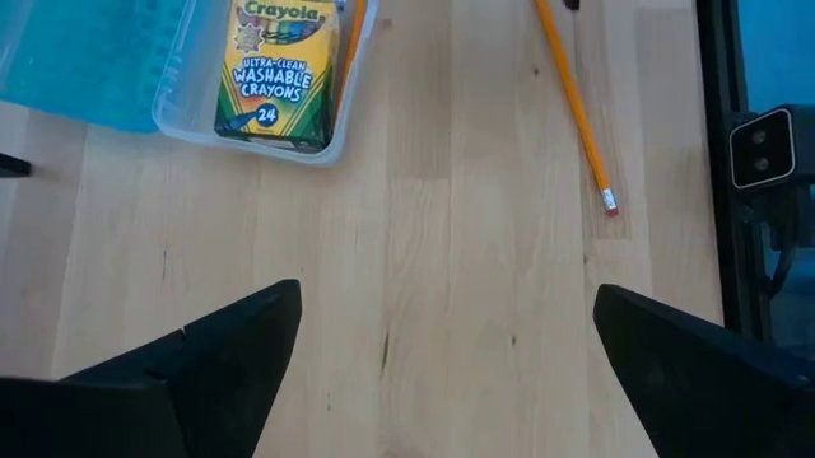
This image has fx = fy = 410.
How far above or below the gripper's pointing line is the yellow-green crayon box at (x=275, y=112) in the wrist camera image, in inches?
up by 1.5 inches

Along the gripper's pointing direction, how far is the fingertip plane from the yellow-green crayon box at (x=275, y=112), in inches?
~7.4 inches

Please state the horizontal and vertical adjustment that aligns the gripper's axis with the blue lid at (x=85, y=51). In inches, please.
left by 10.3 inches and up by 3.2 inches

Teleop check — nudging the hand 5.6 inches forward, would it still be short of the blue lid at (x=85, y=51)?
yes

The yellow-green crayon box at (x=275, y=112) sits on which side of the fingers, left or right?
left

